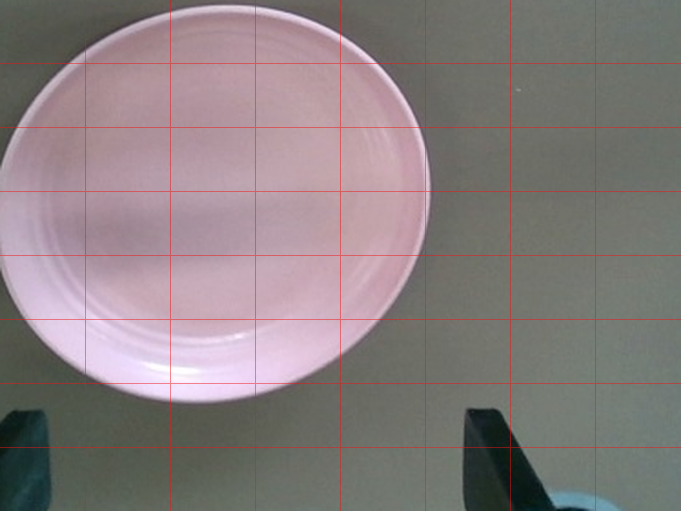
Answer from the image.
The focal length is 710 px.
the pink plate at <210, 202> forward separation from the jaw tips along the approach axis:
0.181 meters
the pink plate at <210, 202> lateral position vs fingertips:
left 0.035 meters
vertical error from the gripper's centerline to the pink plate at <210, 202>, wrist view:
up 0.025 meters
